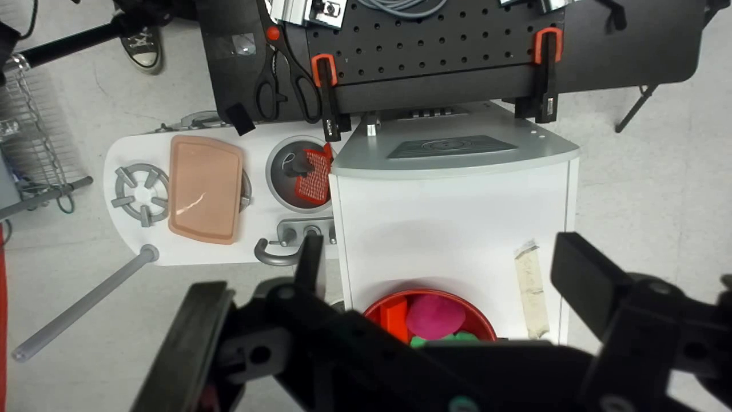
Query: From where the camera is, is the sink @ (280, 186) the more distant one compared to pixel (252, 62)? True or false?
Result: True.
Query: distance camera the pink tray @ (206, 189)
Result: 863 mm.
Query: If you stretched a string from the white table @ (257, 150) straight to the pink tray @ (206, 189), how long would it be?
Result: 134 mm.
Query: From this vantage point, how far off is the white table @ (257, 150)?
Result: 851 mm.
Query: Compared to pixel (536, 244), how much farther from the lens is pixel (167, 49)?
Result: 774 mm.
